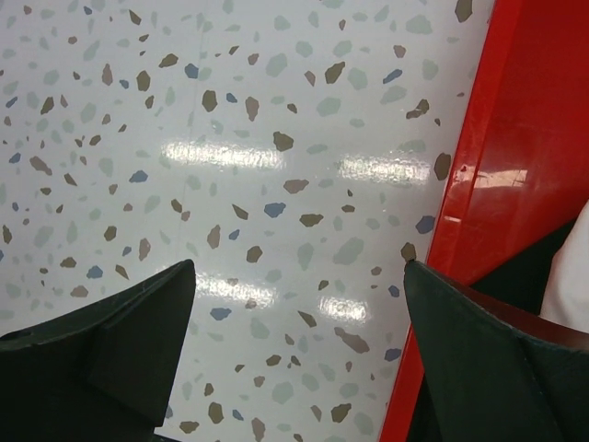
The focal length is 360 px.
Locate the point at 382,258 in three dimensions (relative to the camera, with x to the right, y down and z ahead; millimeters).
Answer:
(63, 25, 283)

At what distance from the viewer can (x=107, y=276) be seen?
0.341 meters

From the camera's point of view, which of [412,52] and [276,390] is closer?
[412,52]

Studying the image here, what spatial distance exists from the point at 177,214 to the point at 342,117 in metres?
0.167

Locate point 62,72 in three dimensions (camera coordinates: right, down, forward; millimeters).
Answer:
(-236, -152, 352)

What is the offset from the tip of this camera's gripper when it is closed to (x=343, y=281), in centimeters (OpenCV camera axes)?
(3.5, 2.6, 14.0)

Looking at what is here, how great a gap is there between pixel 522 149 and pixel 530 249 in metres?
0.071

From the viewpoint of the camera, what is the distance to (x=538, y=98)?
0.253m

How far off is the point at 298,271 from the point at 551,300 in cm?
17.5

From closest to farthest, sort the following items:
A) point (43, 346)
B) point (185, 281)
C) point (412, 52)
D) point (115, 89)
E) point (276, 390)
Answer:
point (43, 346)
point (185, 281)
point (412, 52)
point (276, 390)
point (115, 89)

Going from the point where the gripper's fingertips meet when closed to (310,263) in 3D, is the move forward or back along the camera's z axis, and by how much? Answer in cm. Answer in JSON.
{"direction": "forward", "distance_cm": 14.7}

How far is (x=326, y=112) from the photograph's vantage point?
0.959 feet

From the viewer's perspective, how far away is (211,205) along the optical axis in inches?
12.44

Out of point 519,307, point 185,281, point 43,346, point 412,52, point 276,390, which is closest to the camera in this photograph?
point 43,346

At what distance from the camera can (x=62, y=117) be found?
13.86 inches

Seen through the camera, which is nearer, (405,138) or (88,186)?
(405,138)

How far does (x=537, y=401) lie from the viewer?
6.6 centimetres

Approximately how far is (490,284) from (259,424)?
0.219 meters

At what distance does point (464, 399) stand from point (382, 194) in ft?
0.659

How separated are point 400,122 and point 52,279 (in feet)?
1.175

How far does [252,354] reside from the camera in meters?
0.308

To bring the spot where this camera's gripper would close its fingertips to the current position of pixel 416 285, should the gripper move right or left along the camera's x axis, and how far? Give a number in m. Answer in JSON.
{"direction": "right", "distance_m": 0.044}

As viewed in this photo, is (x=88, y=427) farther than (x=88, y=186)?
No

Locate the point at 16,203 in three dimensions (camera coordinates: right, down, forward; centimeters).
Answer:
(-29.2, -2.3, 36.6)

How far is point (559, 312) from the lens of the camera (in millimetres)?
215

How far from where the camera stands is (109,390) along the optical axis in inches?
3.31

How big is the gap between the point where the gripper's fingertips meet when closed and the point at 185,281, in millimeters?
45
